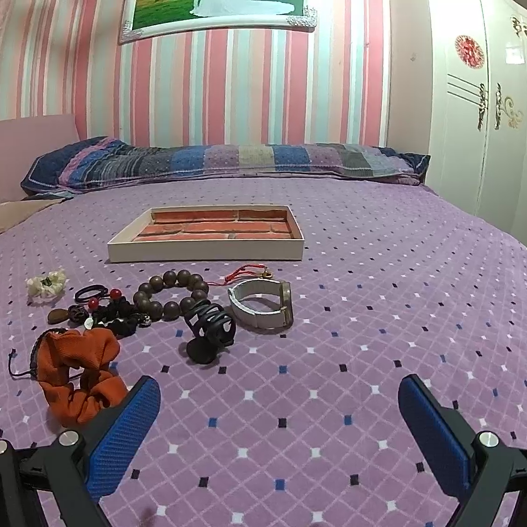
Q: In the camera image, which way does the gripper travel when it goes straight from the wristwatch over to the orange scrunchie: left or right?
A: left
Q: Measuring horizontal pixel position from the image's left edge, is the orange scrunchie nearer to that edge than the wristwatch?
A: yes
